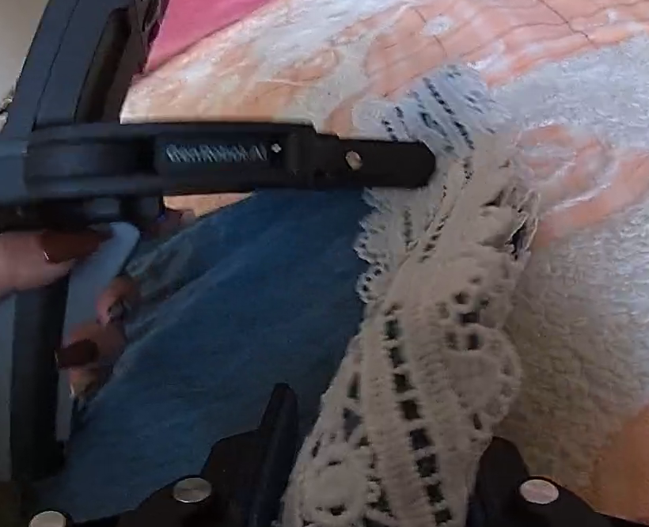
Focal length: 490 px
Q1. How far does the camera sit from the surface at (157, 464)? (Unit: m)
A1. 0.154 m, roughly.

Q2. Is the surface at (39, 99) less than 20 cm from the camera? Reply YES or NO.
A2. YES

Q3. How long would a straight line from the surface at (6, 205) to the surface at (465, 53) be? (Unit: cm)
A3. It comes to 23.3 cm.

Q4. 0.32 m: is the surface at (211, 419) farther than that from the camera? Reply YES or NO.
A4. NO

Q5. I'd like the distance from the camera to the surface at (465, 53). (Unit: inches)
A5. 9.6 in.

